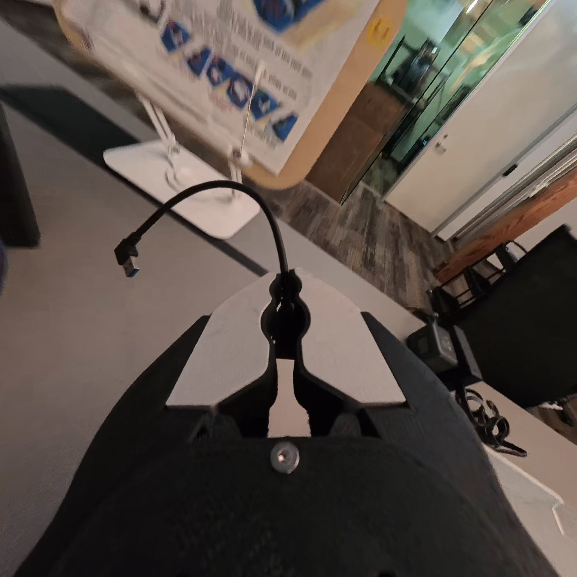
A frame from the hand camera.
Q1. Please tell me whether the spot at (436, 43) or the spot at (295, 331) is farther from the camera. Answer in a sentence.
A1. The spot at (436, 43) is further.

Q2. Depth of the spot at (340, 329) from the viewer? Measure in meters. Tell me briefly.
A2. Depth: 0.09 m.

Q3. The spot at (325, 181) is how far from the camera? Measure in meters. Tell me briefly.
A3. 2.57 m, roughly.

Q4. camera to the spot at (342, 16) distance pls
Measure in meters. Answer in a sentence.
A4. It's about 0.23 m away.

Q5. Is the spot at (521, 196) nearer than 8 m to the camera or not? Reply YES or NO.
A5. YES

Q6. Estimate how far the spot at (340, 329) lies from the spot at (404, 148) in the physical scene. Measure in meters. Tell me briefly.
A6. Roughly 5.61 m.

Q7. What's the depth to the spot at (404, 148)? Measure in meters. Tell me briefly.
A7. About 4.54 m.

